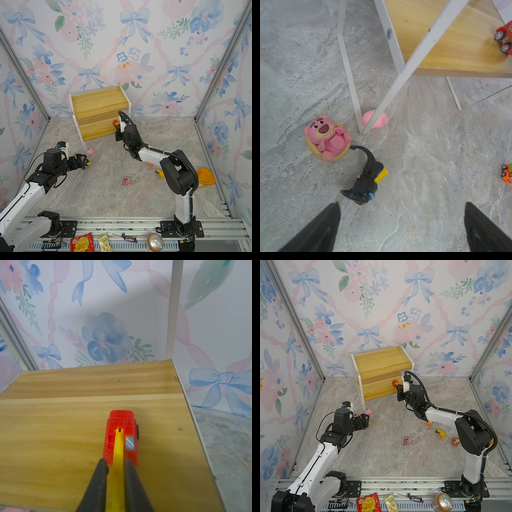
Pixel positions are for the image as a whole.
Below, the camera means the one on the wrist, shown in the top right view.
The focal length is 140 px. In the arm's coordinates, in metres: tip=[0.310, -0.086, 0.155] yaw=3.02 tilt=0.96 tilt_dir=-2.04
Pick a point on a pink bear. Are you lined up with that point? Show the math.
Pink bear: pixel (328, 139)
Spot straight below the gripper: (363, 203)
Gap right in the picture ~ -0.055 m
Gap up in the picture ~ 0.075 m
Picture right, in the arm's axes = (cos(yaw), sin(yaw)) = (cos(3.02), sin(3.02)) = (-0.993, 0.121)
Picture up, in the arm's axes = (-sin(yaw), cos(yaw)) = (-0.121, -0.993)
Move = gap right * picture right + gap up * picture up = -0.055 * (-0.993, 0.121) + 0.075 * (-0.121, -0.993) = (0.046, -0.081) m
Goal = tip + move = (0.310, -0.086) + (0.046, -0.081) = (0.356, -0.167) m
Length of the move = sqrt(0.046**2 + (-0.081)**2) = 0.093 m
Lined up (within 0.02 m)? 0.093 >= 0.02, so no
